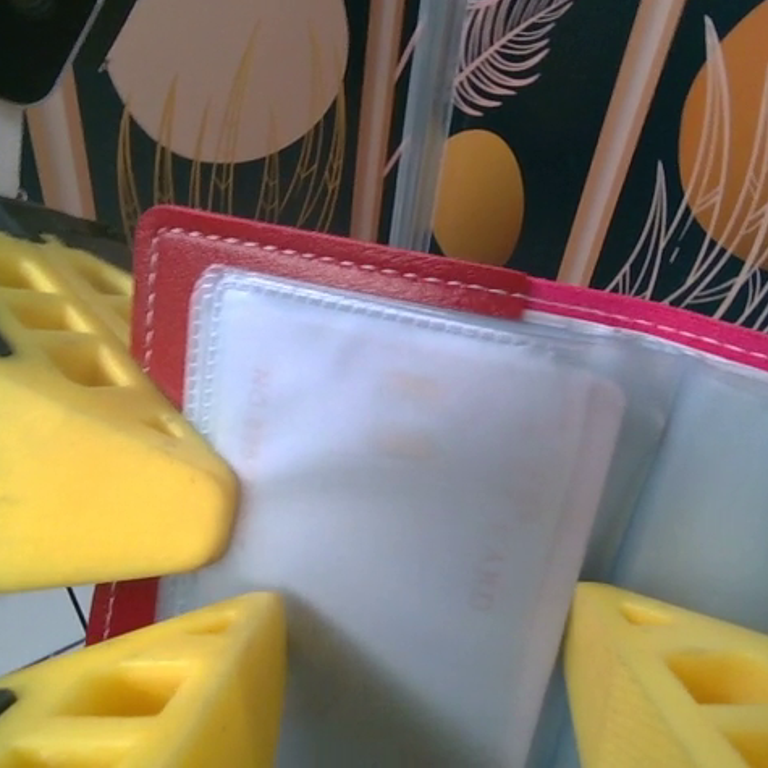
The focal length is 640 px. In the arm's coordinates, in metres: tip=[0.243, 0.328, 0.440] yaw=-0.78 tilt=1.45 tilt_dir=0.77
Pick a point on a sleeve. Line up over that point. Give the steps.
Sleeve: pixel (377, 461)
Going straight down, the gripper lands at: (422, 622)
Gap right in the image ≈ -0.010 m
Gap up in the image ≈ 0.004 m
Image right, in the arm's axes = (cos(yaw), sin(yaw)) = (cos(-0.78), sin(-0.78)) = (0.711, -0.703)
Image up, in the arm's axes = (-sin(yaw), cos(yaw)) = (0.703, 0.711)
Move = gap right · image right + gap up · image up = -0.010 · (0.711, -0.703) + 0.004 · (0.703, 0.711) = (-0.004, 0.010) m
Target = tip + move = (0.243, 0.328) + (-0.004, 0.010) = (0.239, 0.338) m
Length of the move = √((-0.004)² + 0.010²) = 0.011 m
Lined up before moving (within 0.02 m)? 0.011 < 0.02, so yes
